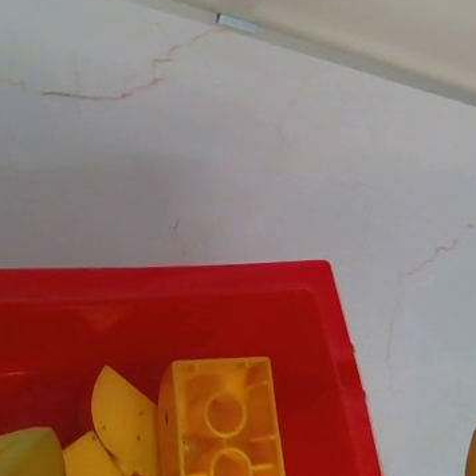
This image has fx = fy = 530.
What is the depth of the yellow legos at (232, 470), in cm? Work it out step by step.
Physical size ~ 3.7 cm
Opposite edges: (160, 473), (284, 468)
Apparent size = sqrt((284 - 160)**2 + (473 - 468)**2) = 124 px
Distance from the camera = focal length * physical size / apparent size = 530 * 3.7 / 124 = 15.8 cm
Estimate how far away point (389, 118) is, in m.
0.328
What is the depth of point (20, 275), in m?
0.121
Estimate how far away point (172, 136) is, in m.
0.250
